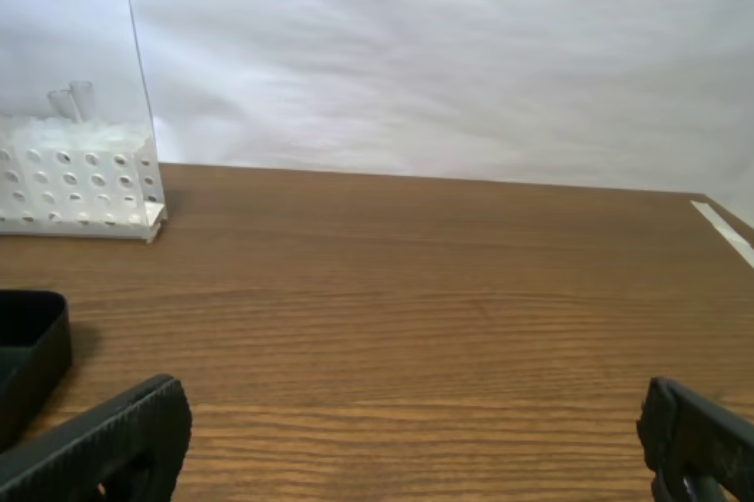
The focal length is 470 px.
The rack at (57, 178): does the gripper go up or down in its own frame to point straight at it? Down
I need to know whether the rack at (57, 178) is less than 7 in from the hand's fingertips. No
